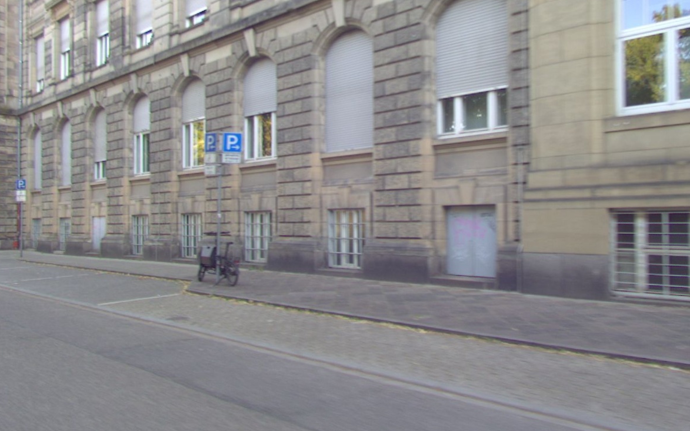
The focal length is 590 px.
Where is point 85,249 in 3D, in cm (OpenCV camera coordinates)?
(-1054, 135, 2440)

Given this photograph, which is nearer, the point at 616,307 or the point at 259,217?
the point at 616,307

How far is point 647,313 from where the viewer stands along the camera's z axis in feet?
27.2

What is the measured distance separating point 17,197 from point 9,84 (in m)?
7.95

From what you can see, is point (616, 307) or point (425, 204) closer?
point (616, 307)

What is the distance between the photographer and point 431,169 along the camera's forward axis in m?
12.3

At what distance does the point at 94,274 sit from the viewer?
60.0ft

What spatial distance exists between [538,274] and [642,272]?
5.53 ft

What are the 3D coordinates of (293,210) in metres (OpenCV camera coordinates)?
(-1.32, -0.12, 15.21)

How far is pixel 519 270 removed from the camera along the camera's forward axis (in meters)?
10.6

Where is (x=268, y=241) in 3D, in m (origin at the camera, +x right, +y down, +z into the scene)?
(-2.09, 0.70, 16.28)

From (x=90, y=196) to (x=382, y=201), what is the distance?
16263mm

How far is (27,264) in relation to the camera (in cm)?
2317

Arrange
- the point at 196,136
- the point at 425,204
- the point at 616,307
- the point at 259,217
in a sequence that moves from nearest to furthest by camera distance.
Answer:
the point at 616,307, the point at 425,204, the point at 259,217, the point at 196,136

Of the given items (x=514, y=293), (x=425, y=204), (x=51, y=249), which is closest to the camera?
(x=514, y=293)

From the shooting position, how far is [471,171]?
11.7 metres

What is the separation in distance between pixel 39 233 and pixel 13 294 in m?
15.2

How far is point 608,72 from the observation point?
9627 mm

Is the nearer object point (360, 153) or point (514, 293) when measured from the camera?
point (514, 293)

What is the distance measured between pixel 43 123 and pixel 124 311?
2049cm

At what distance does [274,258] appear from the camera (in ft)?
51.1

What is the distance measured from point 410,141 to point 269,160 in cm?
537

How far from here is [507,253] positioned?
10761 mm
